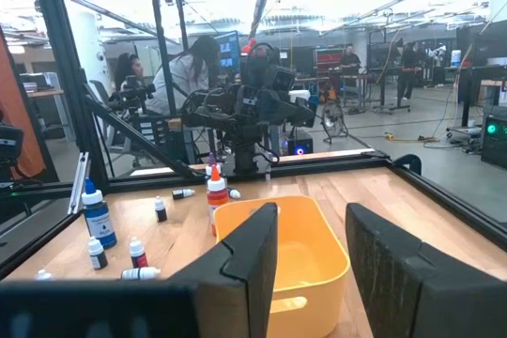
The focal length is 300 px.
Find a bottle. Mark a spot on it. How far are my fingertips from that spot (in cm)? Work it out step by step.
Where the fingertips would meet: at (316, 221), depth ≈ 10.9 cm
Bottle: at (97, 216), depth ≈ 46.9 cm
Ahead = object depth − fingertip depth = 46.9 − 10.9 = 36.0 cm
Right of the fingertips ≈ -30.7 cm
Down from the fingertips ≈ 5.5 cm
Straight-line distance = √(ahead² + right² + down²) = √(36.0² + (-30.7)² + 5.5²) = 47.6 cm
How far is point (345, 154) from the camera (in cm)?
85.8
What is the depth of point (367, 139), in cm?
414.0
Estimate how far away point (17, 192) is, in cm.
73.0
